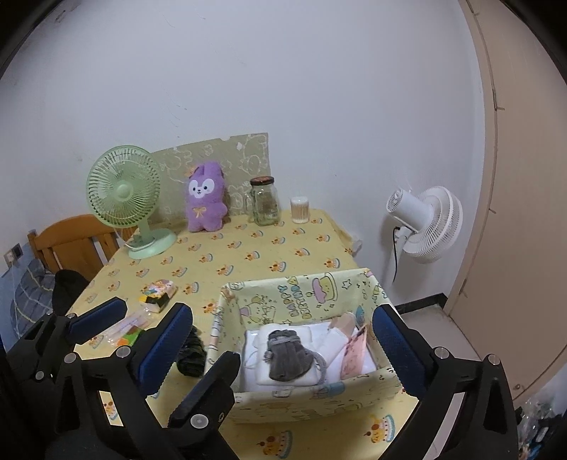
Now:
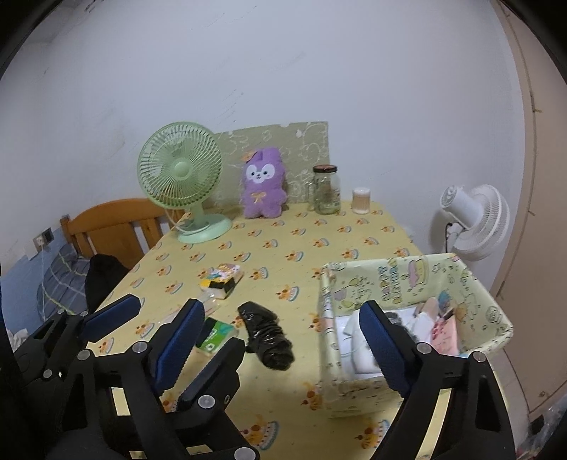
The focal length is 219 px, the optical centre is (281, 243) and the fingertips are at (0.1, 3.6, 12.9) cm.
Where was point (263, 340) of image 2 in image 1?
[180, 350]
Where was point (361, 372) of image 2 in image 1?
[261, 384]
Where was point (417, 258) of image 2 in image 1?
[322, 275]
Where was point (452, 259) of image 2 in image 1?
[365, 275]
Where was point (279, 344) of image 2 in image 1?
[191, 355]
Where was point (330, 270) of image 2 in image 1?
[230, 290]
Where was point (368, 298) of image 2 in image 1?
[274, 315]
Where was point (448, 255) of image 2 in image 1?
[361, 271]
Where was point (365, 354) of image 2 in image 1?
[264, 366]
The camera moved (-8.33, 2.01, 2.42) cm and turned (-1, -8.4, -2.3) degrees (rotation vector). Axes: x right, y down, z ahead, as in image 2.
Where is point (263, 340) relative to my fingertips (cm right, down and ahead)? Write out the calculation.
Match in image 1: (180, 350)
Lens distortion: too large to triangulate
Depth by eye ≈ 24.4 cm
Right of the camera ≈ -2.2 cm
Down from the camera ≈ 11.6 cm
From the fingertips = (right, down, depth) - fingertips = (-2.2, 11.6, 24.4) - (0.1, 3.6, 12.9) = (-2.3, 8.0, 11.5) cm
Between the fingers? no
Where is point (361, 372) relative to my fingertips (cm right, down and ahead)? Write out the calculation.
Match in image 1: (261, 384)
Lens distortion: too large to triangulate
Depth by eye ≈ 19.7 cm
Right of the camera ≈ 8.6 cm
Down from the camera ≈ 14.0 cm
From the fingertips = (right, down, depth) - fingertips = (8.6, 14.0, 19.7) - (0.1, 3.6, 12.9) = (8.5, 10.4, 6.8) cm
Between the fingers? no
